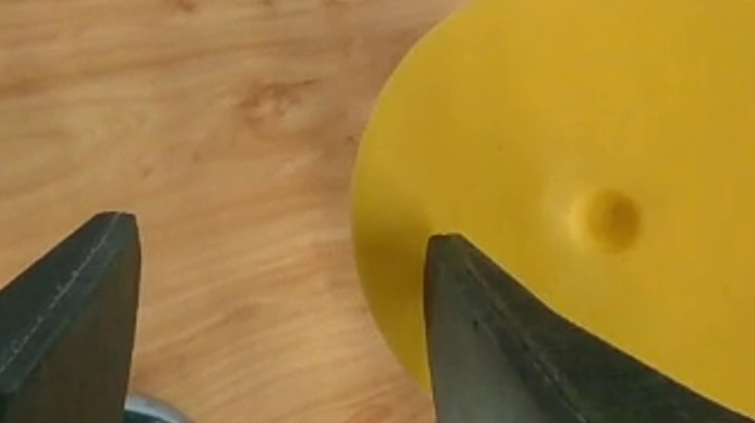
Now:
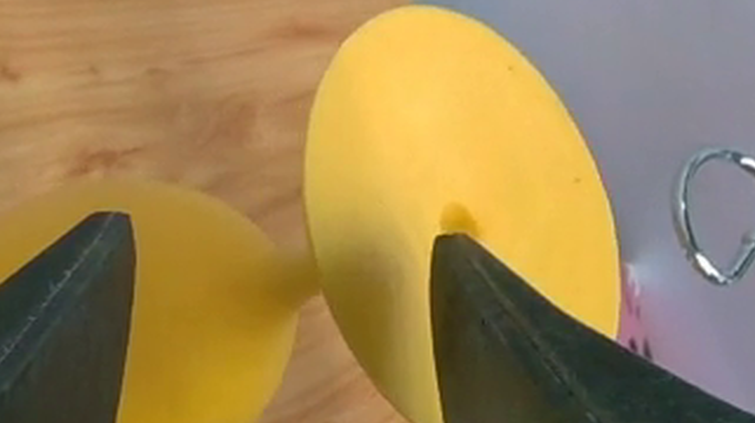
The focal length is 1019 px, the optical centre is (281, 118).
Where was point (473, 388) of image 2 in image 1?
on the gripper
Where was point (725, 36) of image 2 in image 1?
out of view
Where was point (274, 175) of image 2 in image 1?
hidden
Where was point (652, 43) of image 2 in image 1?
out of view
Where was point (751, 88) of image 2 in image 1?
out of view
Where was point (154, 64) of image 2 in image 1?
out of view
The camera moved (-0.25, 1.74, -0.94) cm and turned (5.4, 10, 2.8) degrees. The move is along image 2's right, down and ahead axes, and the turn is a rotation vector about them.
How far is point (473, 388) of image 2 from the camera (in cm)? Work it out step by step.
Match in image 1: it moves with the camera, so can't triangulate
Depth by eye ~ 11.0 cm
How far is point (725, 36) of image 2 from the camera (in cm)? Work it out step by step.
Match in image 1: out of view, so can't triangulate
Depth by eye ~ 74.0 cm
